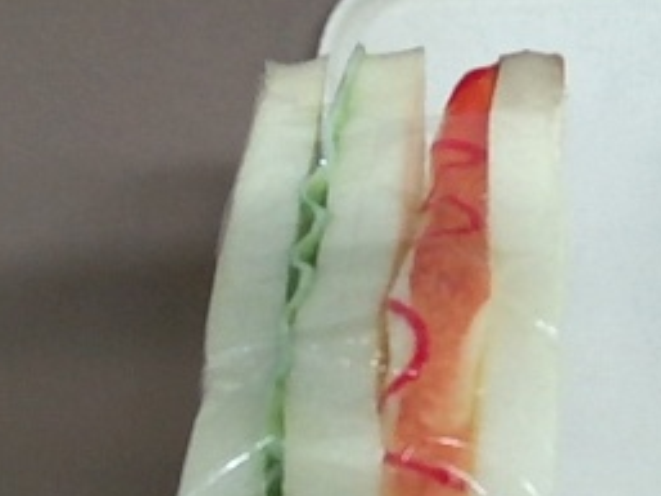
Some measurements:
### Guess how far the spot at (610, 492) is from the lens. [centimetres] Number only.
32.9

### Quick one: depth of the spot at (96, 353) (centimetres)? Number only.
33.9

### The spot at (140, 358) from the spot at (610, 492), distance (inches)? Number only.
6.5

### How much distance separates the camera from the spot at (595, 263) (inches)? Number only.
12.7

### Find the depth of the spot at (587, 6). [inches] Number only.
12.5

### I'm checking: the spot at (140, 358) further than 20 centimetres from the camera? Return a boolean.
True

